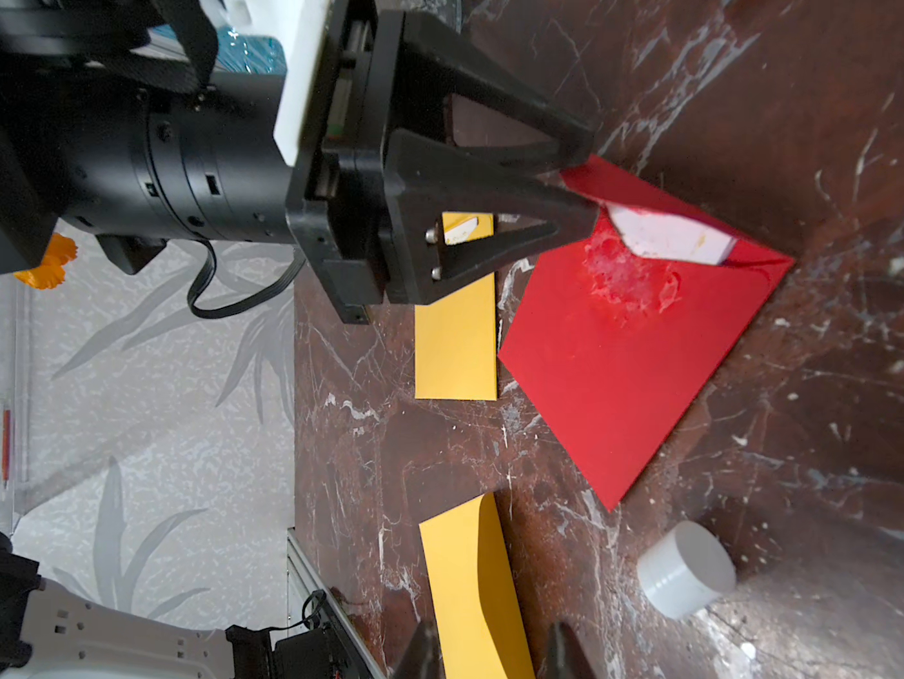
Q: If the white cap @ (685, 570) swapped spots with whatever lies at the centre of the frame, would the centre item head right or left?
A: right
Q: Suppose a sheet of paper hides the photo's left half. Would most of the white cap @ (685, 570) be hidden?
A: no
